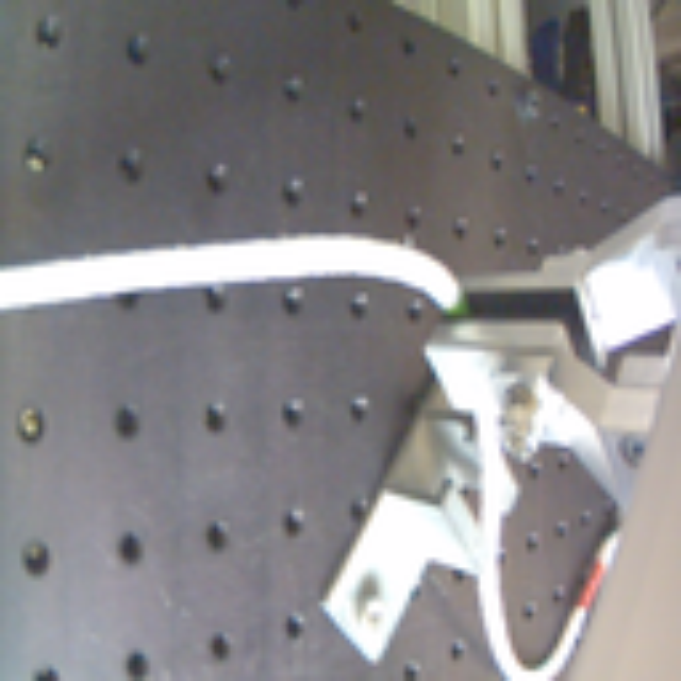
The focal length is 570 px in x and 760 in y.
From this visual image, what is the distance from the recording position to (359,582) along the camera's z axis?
6.64 inches

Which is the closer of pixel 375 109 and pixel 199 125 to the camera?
pixel 199 125

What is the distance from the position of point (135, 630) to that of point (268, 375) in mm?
62

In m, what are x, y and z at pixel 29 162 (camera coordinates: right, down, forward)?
(-0.073, -0.032, 0.119)

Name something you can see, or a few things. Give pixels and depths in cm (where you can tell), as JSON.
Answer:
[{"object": "cable", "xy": [215, 273]}, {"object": "fixture", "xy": [428, 518], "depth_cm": 16.6}]

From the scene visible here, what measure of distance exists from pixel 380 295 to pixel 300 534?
0.061 meters

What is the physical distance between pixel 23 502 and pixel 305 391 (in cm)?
8.0

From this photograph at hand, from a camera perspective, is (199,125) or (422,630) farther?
(422,630)

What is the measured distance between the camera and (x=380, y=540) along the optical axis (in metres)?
0.174

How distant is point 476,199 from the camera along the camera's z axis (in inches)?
8.22

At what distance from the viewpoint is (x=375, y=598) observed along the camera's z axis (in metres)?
0.172

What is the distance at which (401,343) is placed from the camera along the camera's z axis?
7.25 inches

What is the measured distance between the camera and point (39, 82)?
11.8 cm

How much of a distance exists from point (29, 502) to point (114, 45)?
87 millimetres

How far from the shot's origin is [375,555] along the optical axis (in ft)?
0.566

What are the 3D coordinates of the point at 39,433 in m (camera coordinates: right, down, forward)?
(-0.069, 0.015, 0.120)

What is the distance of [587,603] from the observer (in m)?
0.254

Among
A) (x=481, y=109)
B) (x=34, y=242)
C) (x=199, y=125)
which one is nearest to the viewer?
(x=34, y=242)
